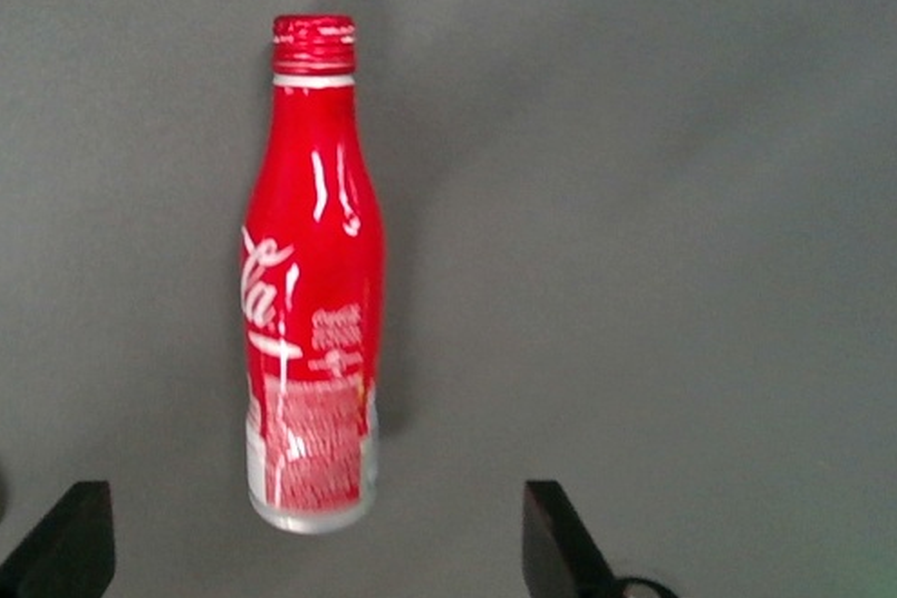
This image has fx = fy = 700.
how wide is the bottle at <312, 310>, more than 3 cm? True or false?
true

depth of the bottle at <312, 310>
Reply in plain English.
The camera sees the bottle at <312, 310> at a depth of 23.7 cm.

